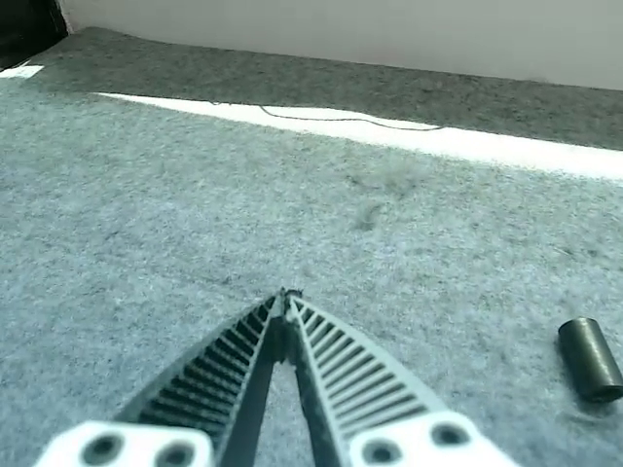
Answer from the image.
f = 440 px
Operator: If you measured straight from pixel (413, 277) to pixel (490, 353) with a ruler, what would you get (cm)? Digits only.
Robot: 5.6
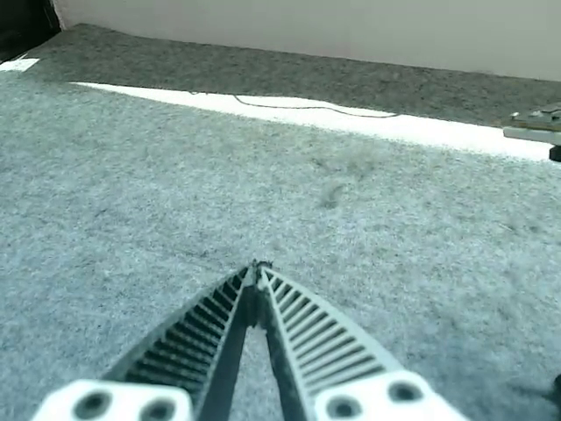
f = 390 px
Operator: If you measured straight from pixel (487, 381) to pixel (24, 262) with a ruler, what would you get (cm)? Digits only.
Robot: 27.8
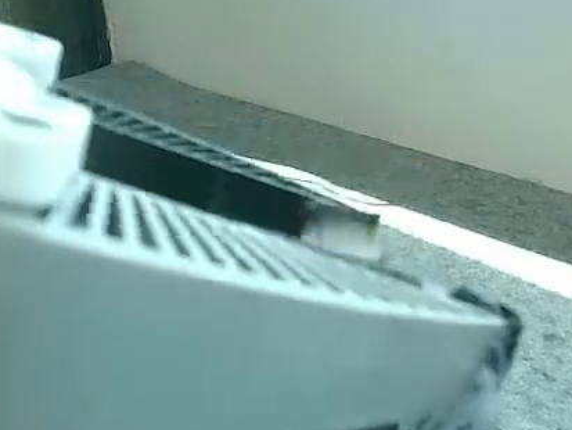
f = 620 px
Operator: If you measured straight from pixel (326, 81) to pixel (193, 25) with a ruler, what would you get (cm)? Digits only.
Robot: 17.7
